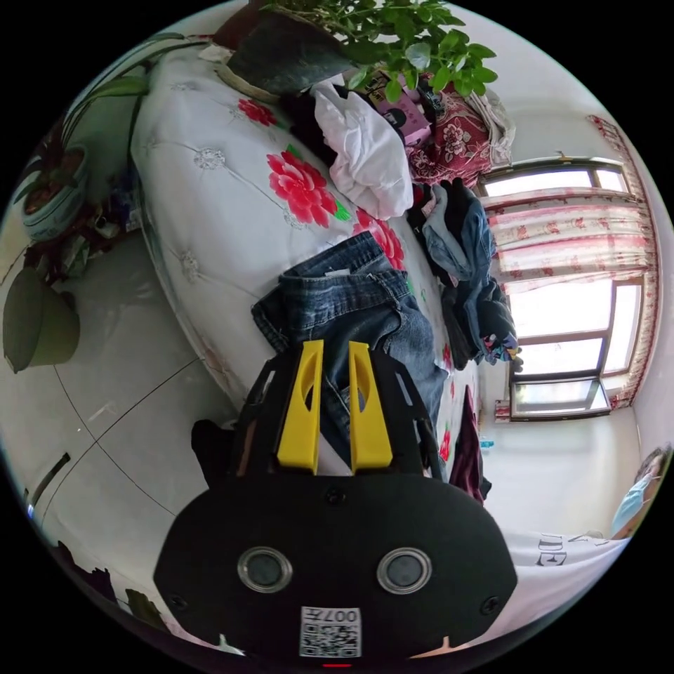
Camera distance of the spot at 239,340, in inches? Around 8.1 in.
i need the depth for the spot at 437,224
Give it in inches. I'd estimate 22.0 in.
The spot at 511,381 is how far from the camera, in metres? Roughly 2.204 m from the viewpoint.
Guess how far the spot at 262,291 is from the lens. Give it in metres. Close to 0.199 m.
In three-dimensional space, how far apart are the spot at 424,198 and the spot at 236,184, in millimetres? approx 687 mm
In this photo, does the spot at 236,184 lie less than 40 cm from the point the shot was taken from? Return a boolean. True
